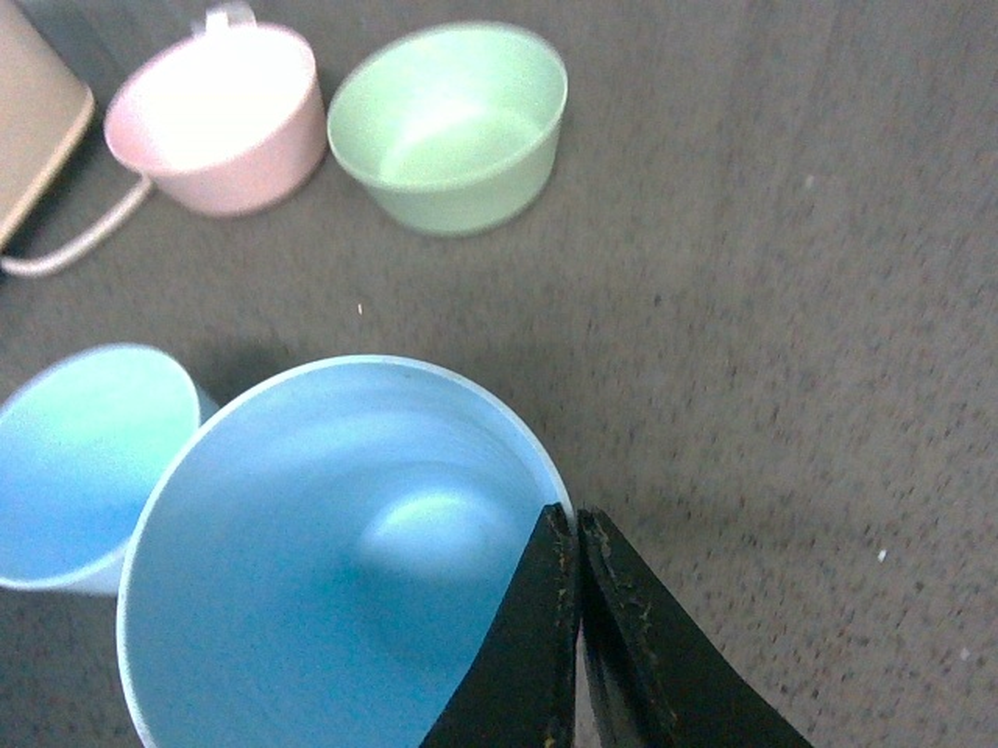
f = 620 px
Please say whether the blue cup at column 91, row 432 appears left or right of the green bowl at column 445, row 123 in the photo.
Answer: left
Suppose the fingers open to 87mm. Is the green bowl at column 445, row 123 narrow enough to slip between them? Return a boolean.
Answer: False
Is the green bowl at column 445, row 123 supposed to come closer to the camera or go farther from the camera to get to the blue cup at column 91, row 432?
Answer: closer
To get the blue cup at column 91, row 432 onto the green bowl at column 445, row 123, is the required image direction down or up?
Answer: up
